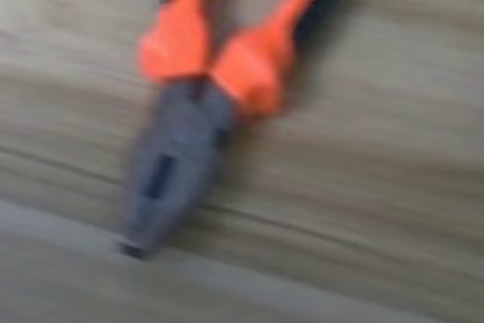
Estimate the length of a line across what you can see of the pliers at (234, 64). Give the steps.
True size ≈ 4.1 cm
Endpoints: (146, 31), (284, 84)
Size in pixels = √((284 − 146)² + (84 − 31)²) = 148 px
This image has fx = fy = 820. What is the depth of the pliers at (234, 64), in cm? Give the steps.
Depth = focal length × true size ÷ size in pixels = 820 × 4.1 ÷ 148 = 22.7 cm
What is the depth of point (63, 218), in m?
0.223
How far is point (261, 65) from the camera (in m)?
0.229
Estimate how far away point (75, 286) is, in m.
0.213
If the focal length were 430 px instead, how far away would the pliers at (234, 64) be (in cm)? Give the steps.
Depth = focal length × true size ÷ size in pixels = 430 × 4.1 ÷ 148 = 11.9 cm
